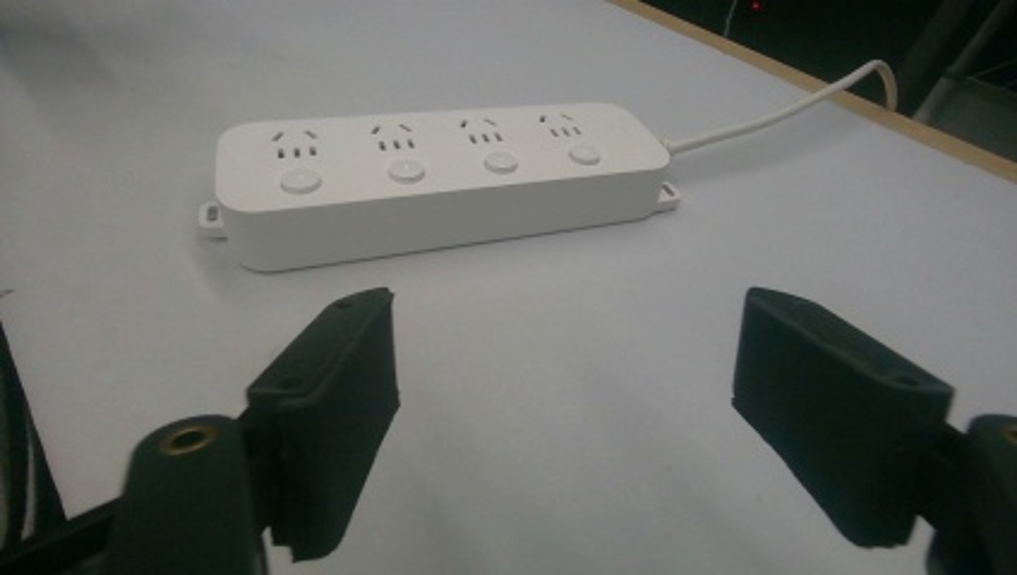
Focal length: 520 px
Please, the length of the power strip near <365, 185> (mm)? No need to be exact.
about 193 mm
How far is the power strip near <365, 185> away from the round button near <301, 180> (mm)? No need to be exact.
about 25 mm
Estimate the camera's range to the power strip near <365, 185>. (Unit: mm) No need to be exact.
about 211 mm
